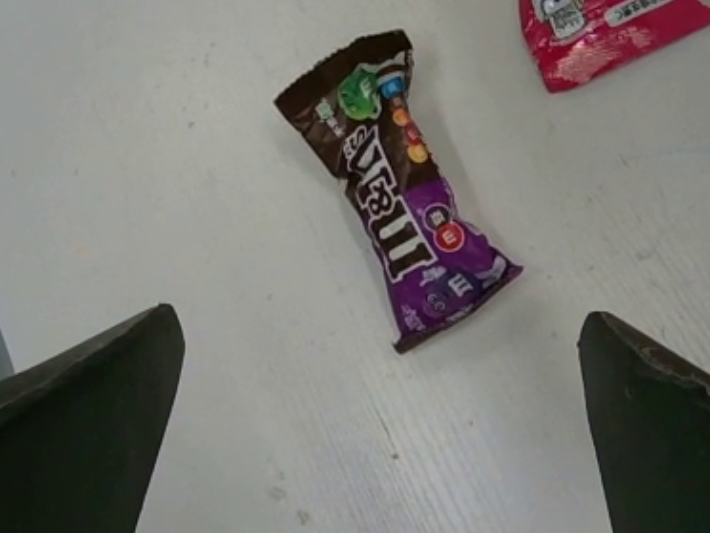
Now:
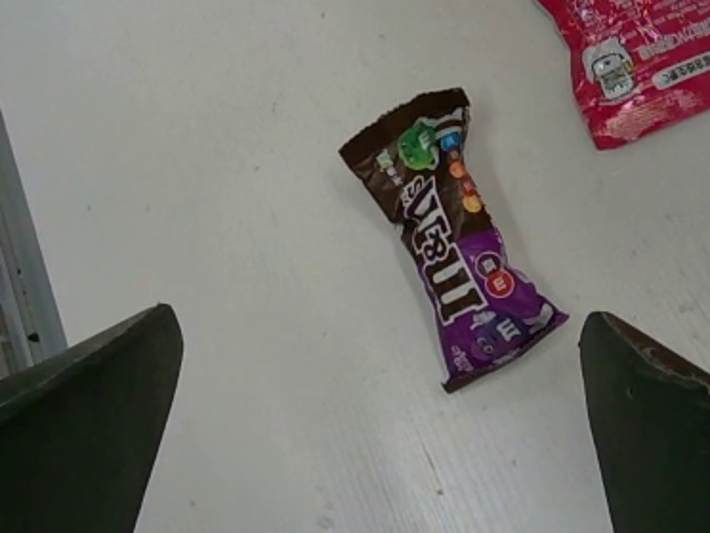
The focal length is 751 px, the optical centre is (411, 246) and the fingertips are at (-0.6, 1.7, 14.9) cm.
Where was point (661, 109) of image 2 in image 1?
[614, 48]
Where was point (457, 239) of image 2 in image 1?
[403, 191]
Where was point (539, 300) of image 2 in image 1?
[491, 253]
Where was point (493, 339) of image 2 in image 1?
[444, 295]
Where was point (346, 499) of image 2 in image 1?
[298, 468]
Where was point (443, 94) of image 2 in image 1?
[383, 37]
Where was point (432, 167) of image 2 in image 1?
[374, 115]
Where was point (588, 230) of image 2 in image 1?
[541, 177]
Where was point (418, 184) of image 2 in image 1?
[361, 134]
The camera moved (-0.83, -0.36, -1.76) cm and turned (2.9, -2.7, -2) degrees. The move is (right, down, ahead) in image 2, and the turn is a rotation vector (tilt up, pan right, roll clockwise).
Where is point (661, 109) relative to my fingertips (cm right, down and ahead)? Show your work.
Same point in image 1: (614, 48)
Lens distortion: small
With the camera's turn undone = (614, 48) rotated by (-2.9, 2.7, 2) degrees = (656, 93)
Disparity in y = 93 - 109 = -16 px
Pixels from centre = 93 - 246 = -153 px
Depth = (focal length * move down - pixels from centre * move ahead) / disparity = (751 * (-0.36) - (-153) * (-1.76)) / (-16) = (-270.36 - 269.28) / (-16) = -539.64 / (-16) = 33.7 cm
Right of the camera = (x - centre x) * depth / focal length = (661 - 411) * 33.7 / 751 = 11.2 cm
Down from the camera = (y - centre y) * depth / focal length = (109 - 246) * 33.7 / 751 = -6.1 cm
From the fingertips = (right, down, depth) - fingertips = (11.2, -6.1, 33.7) - (-0.6, 1.7, 14.9) = (11.8, -7.8, 18.8) cm
Between the fingers? no
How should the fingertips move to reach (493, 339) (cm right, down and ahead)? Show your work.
Same point in image 1: (444, 295)
Lens distortion: small
With the camera's turn undone = (444, 295) rotated by (-2.9, 2.7, 2) degrees = (477, 335)
Disparity in x = 477 - 493 = -16 px
Pixels from centre = 477 - 411 = 66 px
Depth = (focal length * move right - pixels from centre * move ahead) / disparity = (751 * (-0.83) - 66 * (-1.76)) / (-16) = (-623.33 - (-116.16)) / (-16) = -507.17 / (-16) = 31.7 cm
Right of the camera = (x - centre x) * depth / focal length = (493 - 411) * 31.7 / 751 = 3.5 cm
Down from the camera = (y - centre y) * depth / focal length = (339 - 246) * 31.7 / 751 = 3.9 cm
From the fingertips = (right, down, depth) - fingertips = (3.5, 3.9, 31.7) - (-0.6, 1.7, 14.9) = (4.1, 2.2, 16.8) cm
Between the fingers? no
